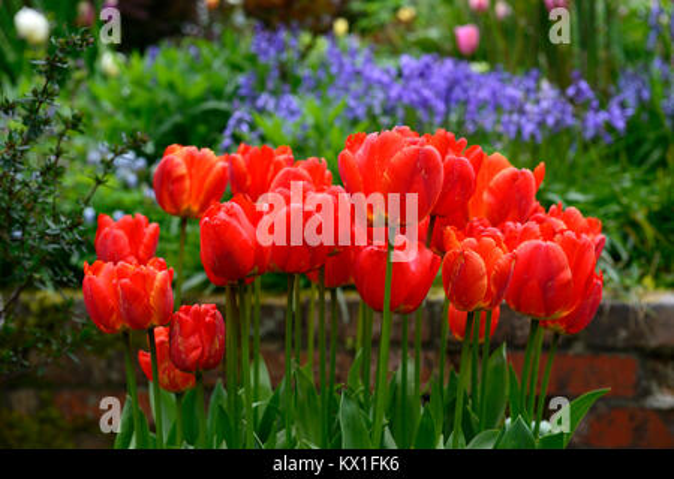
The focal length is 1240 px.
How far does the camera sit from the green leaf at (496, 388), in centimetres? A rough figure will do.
114 cm
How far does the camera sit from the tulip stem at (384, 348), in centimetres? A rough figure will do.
92 cm
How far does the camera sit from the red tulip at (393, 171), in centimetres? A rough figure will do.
89 cm
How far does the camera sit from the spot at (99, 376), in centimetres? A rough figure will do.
178 cm
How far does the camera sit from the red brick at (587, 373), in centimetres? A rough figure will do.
170 cm
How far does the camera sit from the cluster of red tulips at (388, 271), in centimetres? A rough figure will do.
91 cm
